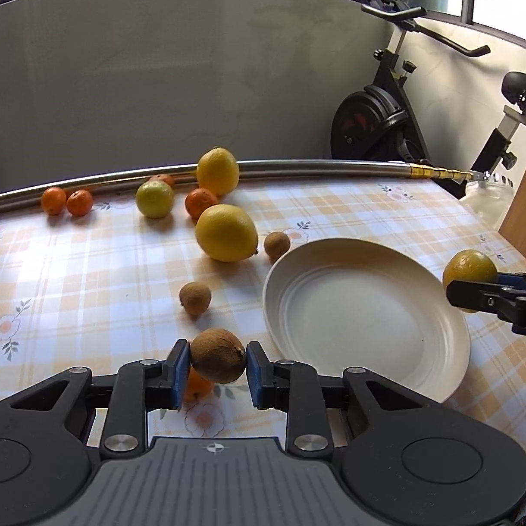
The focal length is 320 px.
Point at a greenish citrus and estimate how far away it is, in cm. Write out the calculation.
Pixel: (154, 198)
Edges: (135, 197), (174, 197)
Apparent span = 174 - 135 = 39 px
True span ≈ 4.6 cm
Depth = focal length · true span / apparent span = 320 · 4.6 / 39 = 37.7 cm
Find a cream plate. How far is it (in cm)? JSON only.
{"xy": [438, 367], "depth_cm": 21.8}
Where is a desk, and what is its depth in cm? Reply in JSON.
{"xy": [49, 290], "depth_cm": 28.9}
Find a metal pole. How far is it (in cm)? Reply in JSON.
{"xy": [308, 168], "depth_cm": 48.2}
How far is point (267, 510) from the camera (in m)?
0.043
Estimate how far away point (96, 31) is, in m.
0.959
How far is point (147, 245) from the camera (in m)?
0.346
